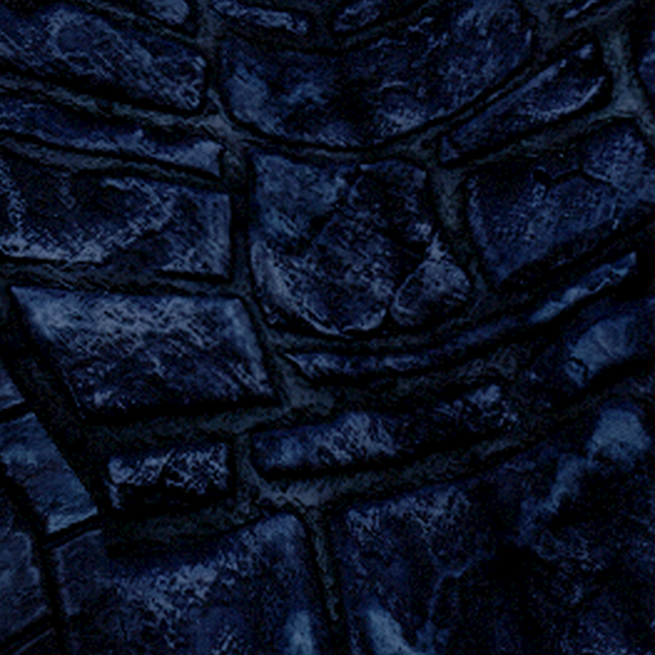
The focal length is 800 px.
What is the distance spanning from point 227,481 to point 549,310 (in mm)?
1113

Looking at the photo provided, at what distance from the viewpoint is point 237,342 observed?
2.24m

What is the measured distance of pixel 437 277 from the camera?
2.72 m

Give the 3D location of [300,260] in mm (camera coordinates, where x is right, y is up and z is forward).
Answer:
(-69, 221, 2554)

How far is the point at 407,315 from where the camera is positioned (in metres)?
2.68

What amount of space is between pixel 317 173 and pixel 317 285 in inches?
17.3

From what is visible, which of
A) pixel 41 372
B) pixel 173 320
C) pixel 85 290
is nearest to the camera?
pixel 41 372

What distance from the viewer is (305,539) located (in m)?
2.14

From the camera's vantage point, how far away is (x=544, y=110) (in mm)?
2535

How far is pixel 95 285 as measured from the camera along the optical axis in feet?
6.57

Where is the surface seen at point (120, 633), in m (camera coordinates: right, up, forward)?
(-0.34, -0.52, 1.65)

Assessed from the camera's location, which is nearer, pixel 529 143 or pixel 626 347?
pixel 626 347

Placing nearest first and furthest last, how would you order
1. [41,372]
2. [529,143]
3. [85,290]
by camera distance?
1. [41,372]
2. [85,290]
3. [529,143]

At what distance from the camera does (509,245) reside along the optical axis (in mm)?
2624

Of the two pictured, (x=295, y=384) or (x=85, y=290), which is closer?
(x=85, y=290)

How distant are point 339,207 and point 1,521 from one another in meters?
1.49

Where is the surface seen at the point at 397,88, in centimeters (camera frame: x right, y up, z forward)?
(26, 90, 290)

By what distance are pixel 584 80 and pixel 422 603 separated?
64.9 inches

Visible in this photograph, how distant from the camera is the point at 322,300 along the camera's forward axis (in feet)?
8.38

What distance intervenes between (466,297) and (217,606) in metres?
1.22

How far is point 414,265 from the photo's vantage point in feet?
9.04

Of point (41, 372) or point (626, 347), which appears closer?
point (41, 372)

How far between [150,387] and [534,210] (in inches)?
51.4
